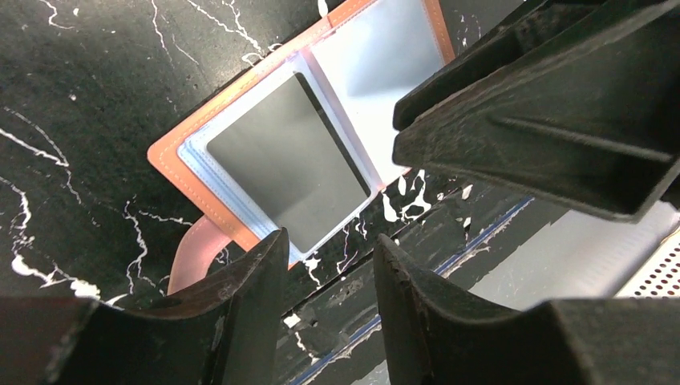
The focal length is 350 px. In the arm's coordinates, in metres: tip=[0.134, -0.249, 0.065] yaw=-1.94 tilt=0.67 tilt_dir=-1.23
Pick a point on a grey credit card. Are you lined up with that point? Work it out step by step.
Grey credit card: at (279, 151)
Where the gripper would land if lowered vertically: (290, 201)
Error right in the image ≈ -0.005 m
Error up in the image ≈ 0.028 m
Image right, in the arm's axes = (cos(yaw), sin(yaw)) = (cos(-1.94), sin(-1.94)) = (-0.361, -0.933)
Image up, in the arm's axes = (-sin(yaw), cos(yaw)) = (0.933, -0.361)
Move = error right × image right + error up × image up = -0.005 × (-0.361, -0.933) + 0.028 × (0.933, -0.361) = (0.028, -0.005) m
Target = tip + move = (0.134, -0.249) + (0.028, -0.005) = (0.162, -0.254) m
Distance to move = √(0.028² + (-0.005)²) = 0.028 m
Lined up (within 0.02 m)? 0.028 ≥ 0.02, so no
